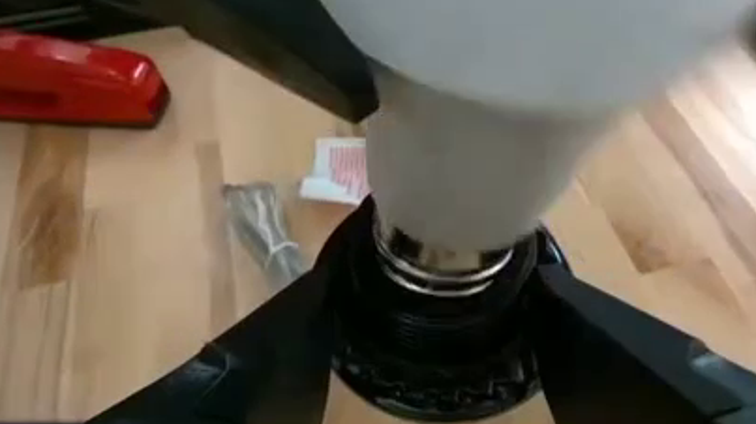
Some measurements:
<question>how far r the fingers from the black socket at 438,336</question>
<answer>0.4 in from the fingertips.</answer>
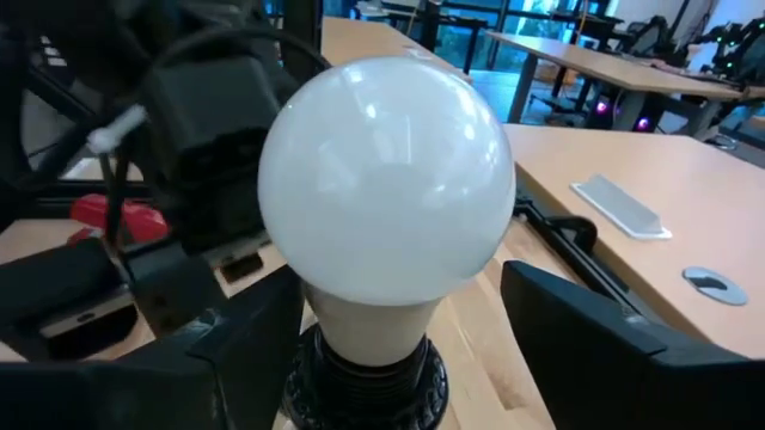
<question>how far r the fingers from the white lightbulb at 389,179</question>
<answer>1.7 in from the fingertips.</answer>
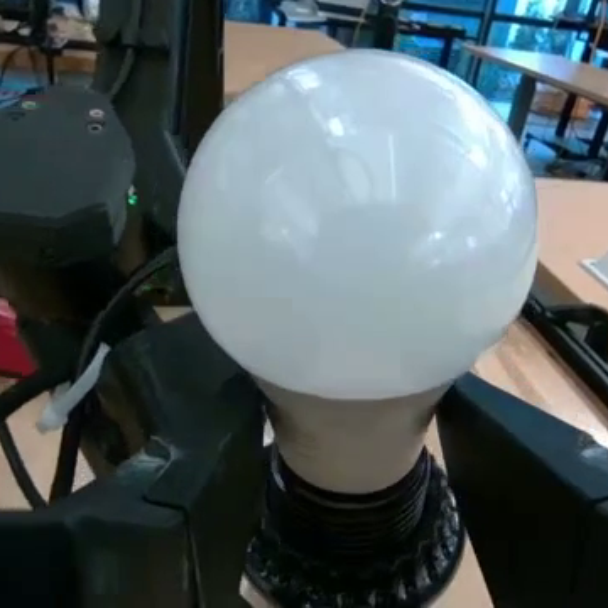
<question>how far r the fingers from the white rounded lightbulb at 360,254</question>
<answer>1.8 in from the fingertips.</answer>
